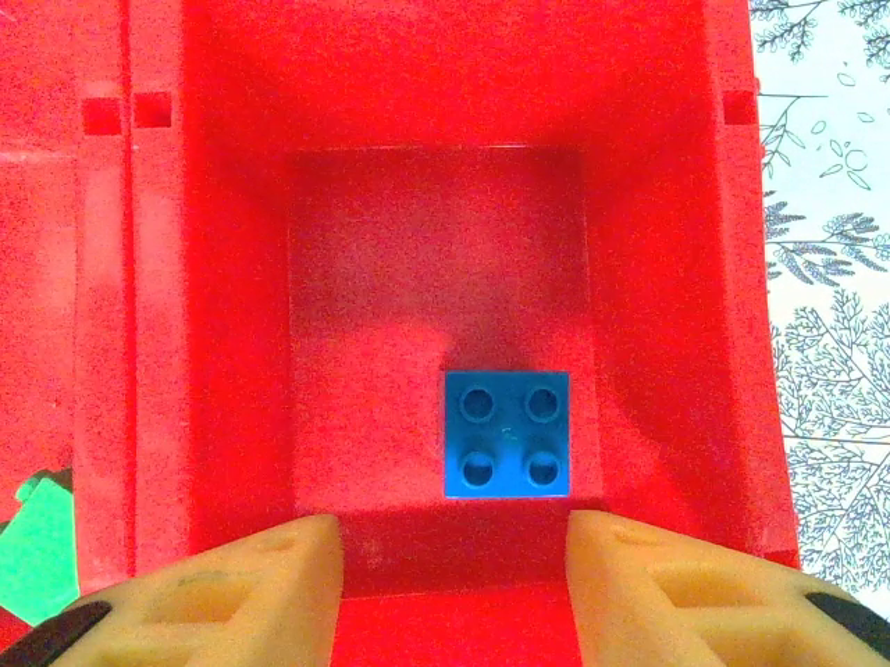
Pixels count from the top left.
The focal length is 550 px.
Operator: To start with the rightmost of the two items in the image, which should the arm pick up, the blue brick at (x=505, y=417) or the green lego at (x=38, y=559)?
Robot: the blue brick
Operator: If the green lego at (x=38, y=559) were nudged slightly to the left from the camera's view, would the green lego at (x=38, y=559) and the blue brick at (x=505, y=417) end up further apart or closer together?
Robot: further apart
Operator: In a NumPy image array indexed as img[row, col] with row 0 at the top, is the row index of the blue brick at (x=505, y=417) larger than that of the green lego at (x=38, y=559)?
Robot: no
